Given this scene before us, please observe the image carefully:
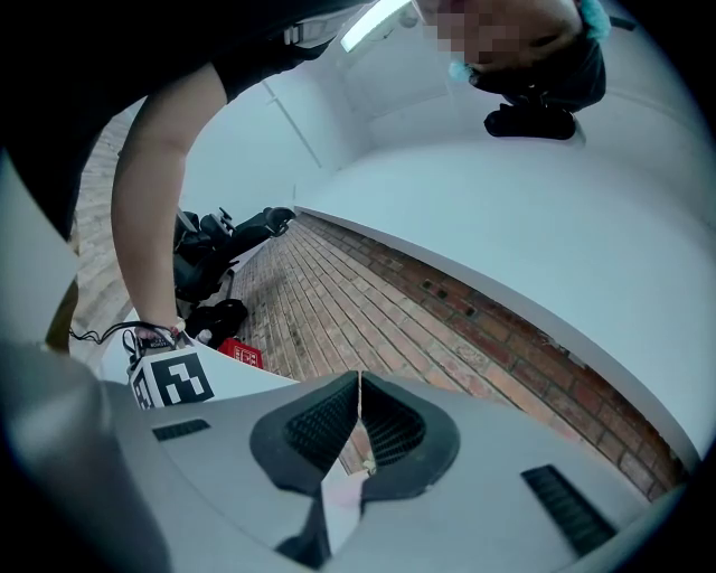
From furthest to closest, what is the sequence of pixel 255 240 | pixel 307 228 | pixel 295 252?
1. pixel 307 228
2. pixel 295 252
3. pixel 255 240

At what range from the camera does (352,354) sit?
594mm

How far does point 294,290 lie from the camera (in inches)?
40.80

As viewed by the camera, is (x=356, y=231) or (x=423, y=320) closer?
(x=423, y=320)

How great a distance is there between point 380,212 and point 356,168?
146.8 centimetres

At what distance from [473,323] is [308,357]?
0.640 meters

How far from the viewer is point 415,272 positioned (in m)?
0.689

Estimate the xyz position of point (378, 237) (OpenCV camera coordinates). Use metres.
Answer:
(0.091, -0.244, 0.815)

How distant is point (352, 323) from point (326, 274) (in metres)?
0.415

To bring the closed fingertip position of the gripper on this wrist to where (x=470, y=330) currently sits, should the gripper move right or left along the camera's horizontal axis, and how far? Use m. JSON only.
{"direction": "right", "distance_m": 0.347}

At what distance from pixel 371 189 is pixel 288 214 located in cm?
61.3

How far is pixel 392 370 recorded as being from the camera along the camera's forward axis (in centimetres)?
50.0

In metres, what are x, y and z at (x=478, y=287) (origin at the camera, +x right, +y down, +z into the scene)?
(0.361, 0.000, 0.456)

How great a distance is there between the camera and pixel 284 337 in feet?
2.666

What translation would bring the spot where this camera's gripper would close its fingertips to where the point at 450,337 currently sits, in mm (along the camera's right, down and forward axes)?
(288, 105, 373)

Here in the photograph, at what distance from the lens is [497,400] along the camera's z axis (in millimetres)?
319

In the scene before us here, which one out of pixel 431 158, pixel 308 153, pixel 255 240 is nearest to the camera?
pixel 255 240

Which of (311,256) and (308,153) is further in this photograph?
(308,153)

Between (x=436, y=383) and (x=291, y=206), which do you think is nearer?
(x=436, y=383)

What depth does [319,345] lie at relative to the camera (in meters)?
0.684

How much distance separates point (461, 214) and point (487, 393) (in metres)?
0.609

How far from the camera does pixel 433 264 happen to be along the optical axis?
23.20 inches

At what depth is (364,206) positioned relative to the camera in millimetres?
991

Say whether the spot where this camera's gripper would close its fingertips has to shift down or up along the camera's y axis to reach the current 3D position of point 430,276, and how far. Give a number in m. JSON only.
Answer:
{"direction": "up", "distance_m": 0.093}

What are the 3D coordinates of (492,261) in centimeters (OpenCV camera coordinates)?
(37.4, -7.3, 40.2)

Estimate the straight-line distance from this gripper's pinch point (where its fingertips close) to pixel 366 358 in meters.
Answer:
0.499

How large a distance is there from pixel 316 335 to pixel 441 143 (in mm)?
1860
